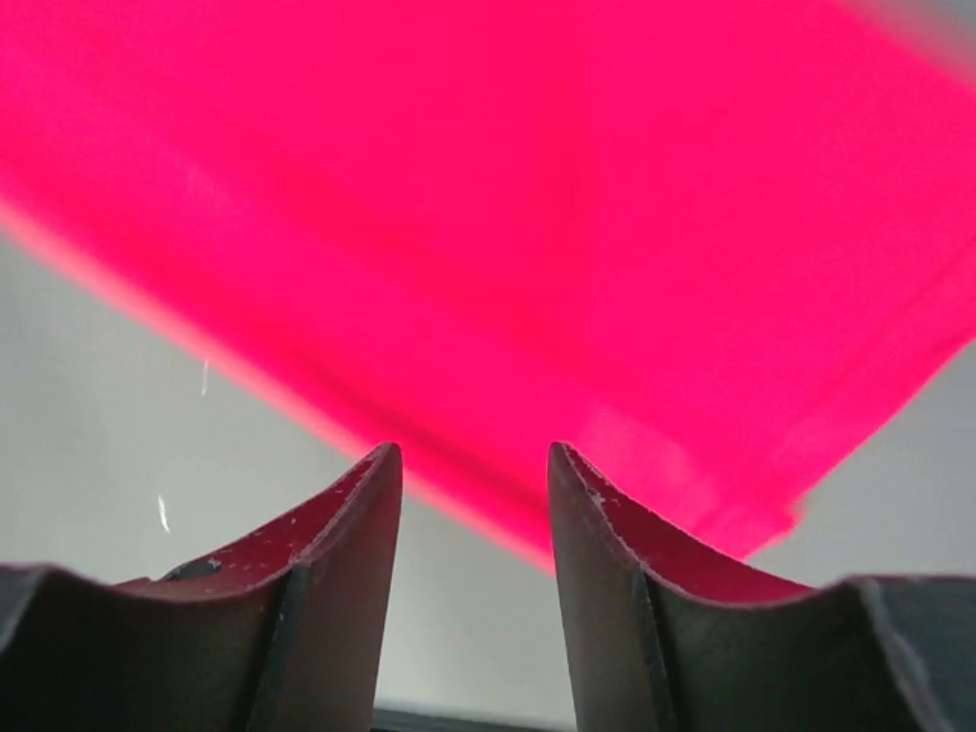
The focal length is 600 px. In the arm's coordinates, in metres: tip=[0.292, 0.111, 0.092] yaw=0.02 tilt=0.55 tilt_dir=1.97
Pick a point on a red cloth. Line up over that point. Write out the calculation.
Red cloth: pixel (659, 235)
Where the gripper would land: (522, 354)
Gap right in the image ≈ 0.044 m
Gap up in the image ≈ 0.045 m
Image right, in the arm's axes = (cos(yaw), sin(yaw)) = (cos(0.02), sin(0.02)) = (1.000, 0.020)
Image up, in the arm's axes = (-sin(yaw), cos(yaw)) = (-0.020, 1.000)
Move = gap right × image right + gap up × image up = 0.044 × (1.000, 0.020) + 0.045 × (-0.020, 1.000) = (0.043, 0.046) m
New position = tip + move = (0.292, 0.111) + (0.043, 0.046) = (0.335, 0.157) m
Length of the move = √(0.043² + 0.046²) = 0.063 m
Lined up before moving (within 0.02 m)? 0.063 ≥ 0.02, so no
